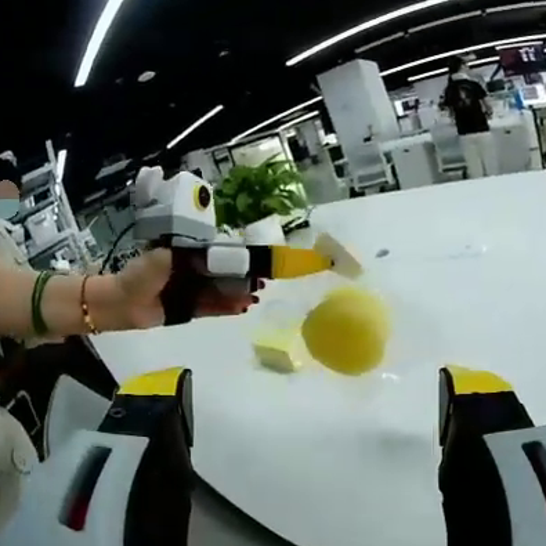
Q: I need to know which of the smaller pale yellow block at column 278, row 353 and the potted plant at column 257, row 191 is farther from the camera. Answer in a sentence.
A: Of the smaller pale yellow block at column 278, row 353 and the potted plant at column 257, row 191, the camera is farther from the potted plant.
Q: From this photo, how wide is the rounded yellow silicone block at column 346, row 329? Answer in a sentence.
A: The rounded yellow silicone block at column 346, row 329 is roughly 0.070 meters across.
